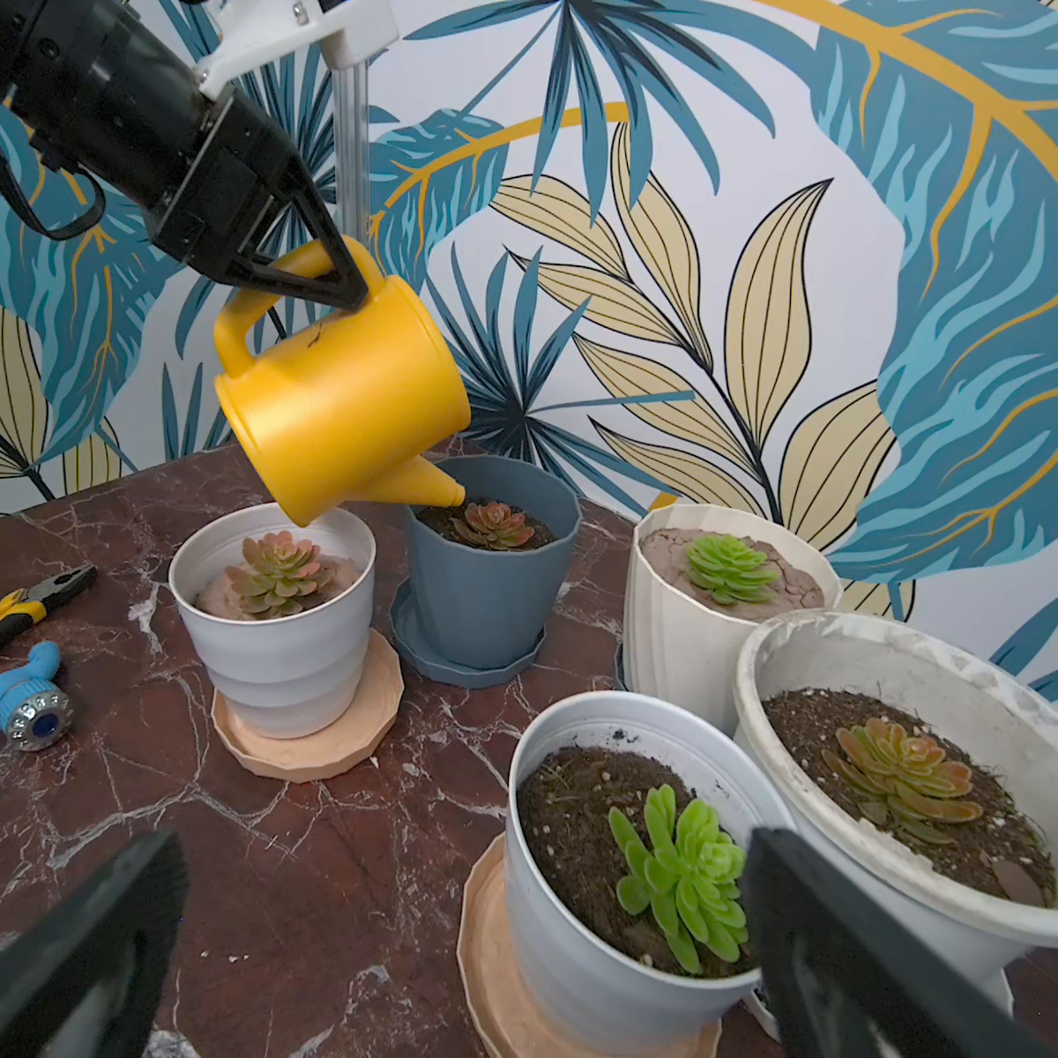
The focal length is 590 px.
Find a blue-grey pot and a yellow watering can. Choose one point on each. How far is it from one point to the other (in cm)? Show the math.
Blue-grey pot: pixel (485, 592), depth ≈ 41.6 cm
Yellow watering can: pixel (338, 409), depth ≈ 31.0 cm
Difference across the image ≈ 13.0 cm
Depth difference = 41.6 - 31.0 = 10.6 cm
Distance = √(difference across the image² + depth difference²) = √(13.0² + 10.6²) = 16.8 cm
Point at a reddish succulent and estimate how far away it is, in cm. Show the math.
Pixel: (490, 526)
Edge pixels: (452, 522), (532, 528)
Span in the image = √((532 - 452)² + (528 - 522)²) = 80 px
True span ≈ 6.2 cm
Depth = focal length × true span / span in the image = 590 × 6.2 / 80 = 45.7 cm
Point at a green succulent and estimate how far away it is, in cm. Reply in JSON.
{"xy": [732, 567], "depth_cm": 40.9}
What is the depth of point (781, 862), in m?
0.09
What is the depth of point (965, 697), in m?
0.33
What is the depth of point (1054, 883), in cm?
27.0
